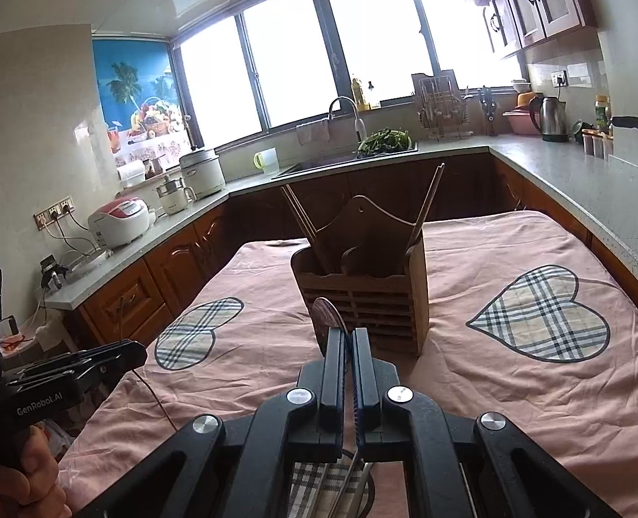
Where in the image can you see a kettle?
(551, 118)

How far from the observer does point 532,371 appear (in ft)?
0.838

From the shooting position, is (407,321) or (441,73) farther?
(441,73)

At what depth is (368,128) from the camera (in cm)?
180.4

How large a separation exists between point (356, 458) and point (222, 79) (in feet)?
8.739

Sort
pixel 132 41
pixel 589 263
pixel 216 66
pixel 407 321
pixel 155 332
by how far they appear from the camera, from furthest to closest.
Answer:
pixel 216 66 > pixel 132 41 > pixel 155 332 > pixel 589 263 > pixel 407 321

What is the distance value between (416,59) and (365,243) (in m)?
1.977

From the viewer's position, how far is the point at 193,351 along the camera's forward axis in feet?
1.537

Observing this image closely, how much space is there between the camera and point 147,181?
172.0 cm

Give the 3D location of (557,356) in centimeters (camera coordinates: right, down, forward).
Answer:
(26.7, 11.2, 25.3)

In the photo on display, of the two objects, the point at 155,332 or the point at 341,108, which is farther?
the point at 341,108

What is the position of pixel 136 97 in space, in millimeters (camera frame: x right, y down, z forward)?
(-1396, -1193, 1745)

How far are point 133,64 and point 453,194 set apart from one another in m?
2.422

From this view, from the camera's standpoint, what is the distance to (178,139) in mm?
2219

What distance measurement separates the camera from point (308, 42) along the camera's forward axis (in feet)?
6.014

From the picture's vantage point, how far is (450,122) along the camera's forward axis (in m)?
1.499

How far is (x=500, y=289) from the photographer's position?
401 millimetres

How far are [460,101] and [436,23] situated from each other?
2.392ft

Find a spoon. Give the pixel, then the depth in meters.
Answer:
(328, 320), 0.128 meters
